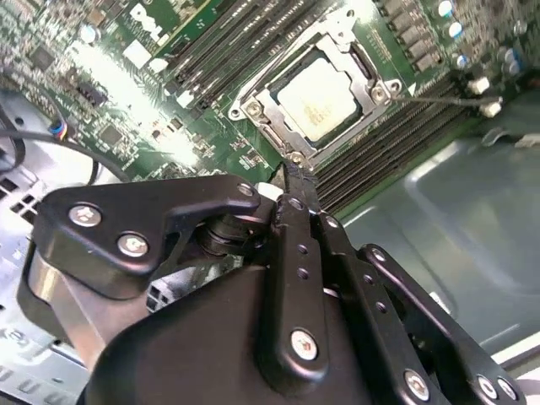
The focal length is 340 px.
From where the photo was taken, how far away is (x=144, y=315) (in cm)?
6.8

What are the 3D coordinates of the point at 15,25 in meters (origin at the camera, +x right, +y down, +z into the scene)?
(-0.148, -0.103, 0.194)

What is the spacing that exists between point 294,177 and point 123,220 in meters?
0.09

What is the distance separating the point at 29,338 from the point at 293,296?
0.20m

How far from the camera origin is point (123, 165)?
0.782 feet

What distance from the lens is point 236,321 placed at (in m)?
0.07

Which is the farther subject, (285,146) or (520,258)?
(285,146)

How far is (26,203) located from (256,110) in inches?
7.16

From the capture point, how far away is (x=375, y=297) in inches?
3.42

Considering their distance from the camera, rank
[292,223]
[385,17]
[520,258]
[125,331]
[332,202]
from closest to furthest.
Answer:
[125,331], [292,223], [520,258], [385,17], [332,202]

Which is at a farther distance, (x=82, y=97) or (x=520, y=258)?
(x=82, y=97)

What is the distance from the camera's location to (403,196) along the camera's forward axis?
0.24 meters

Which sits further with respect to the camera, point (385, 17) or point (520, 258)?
point (385, 17)

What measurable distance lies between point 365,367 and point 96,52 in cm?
22.3

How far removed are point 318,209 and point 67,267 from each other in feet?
0.30

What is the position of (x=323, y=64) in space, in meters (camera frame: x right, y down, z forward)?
(0.035, -0.085, 0.209)

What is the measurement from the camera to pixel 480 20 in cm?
20.9

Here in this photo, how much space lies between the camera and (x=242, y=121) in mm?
229

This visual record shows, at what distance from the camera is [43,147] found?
0.791ft

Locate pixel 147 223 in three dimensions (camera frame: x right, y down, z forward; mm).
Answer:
(-28, 5, 77)

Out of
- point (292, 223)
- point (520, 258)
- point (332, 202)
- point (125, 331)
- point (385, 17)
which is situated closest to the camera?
point (125, 331)

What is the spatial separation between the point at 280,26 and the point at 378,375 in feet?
0.64

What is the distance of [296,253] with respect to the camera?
8.9cm
